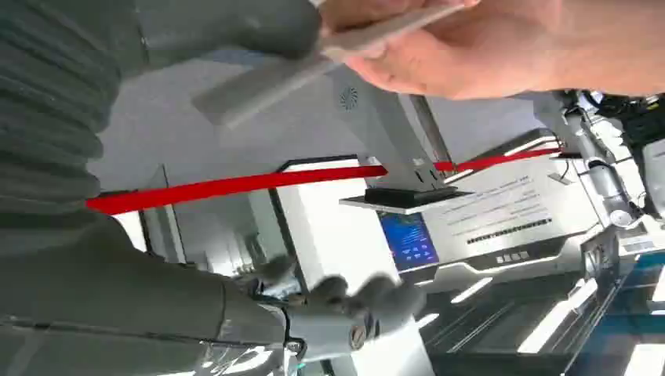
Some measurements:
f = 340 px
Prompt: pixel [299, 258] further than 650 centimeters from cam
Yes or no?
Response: no

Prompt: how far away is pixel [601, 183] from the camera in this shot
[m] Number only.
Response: 1.614

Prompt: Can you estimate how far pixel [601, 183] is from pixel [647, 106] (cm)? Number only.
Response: 37.4

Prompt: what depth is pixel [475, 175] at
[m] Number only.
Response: 7.211

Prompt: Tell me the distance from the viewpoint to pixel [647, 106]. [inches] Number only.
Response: 56.6

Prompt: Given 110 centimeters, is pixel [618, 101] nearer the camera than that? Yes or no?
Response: no

